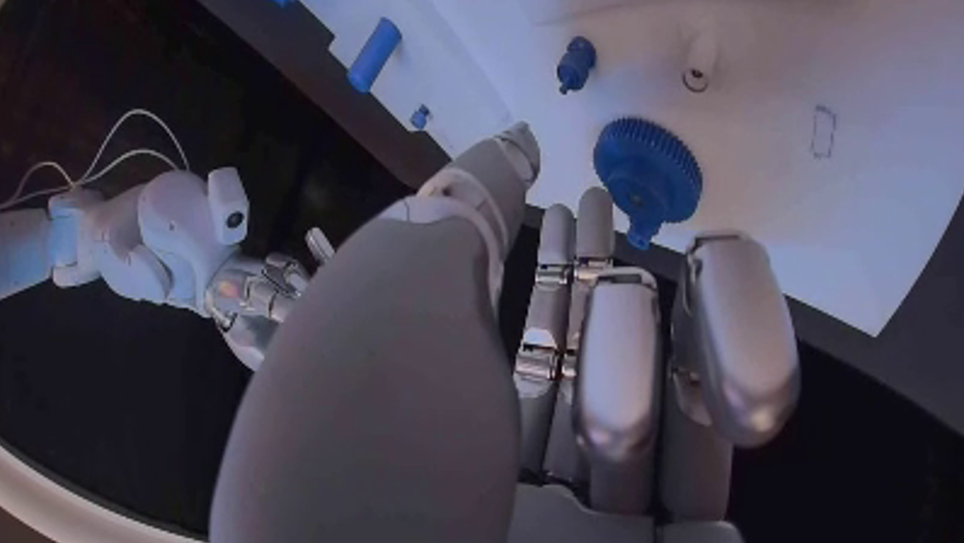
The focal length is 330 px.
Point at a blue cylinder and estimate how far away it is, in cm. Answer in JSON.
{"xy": [386, 35], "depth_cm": 16.6}
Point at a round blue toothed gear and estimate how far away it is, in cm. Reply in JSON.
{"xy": [647, 168], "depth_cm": 14.1}
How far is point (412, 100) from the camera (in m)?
0.24
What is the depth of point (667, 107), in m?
0.12
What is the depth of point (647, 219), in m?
0.17
